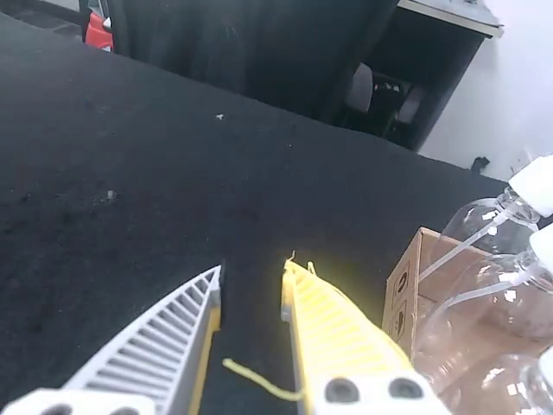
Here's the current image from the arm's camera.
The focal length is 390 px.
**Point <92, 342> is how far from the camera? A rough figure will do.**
About 20 cm from the camera.

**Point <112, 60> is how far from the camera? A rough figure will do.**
About 42 cm from the camera.

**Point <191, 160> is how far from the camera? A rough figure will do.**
About 33 cm from the camera.

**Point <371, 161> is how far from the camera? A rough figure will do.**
About 39 cm from the camera.

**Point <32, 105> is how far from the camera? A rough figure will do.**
About 33 cm from the camera.

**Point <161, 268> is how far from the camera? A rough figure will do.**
About 25 cm from the camera.

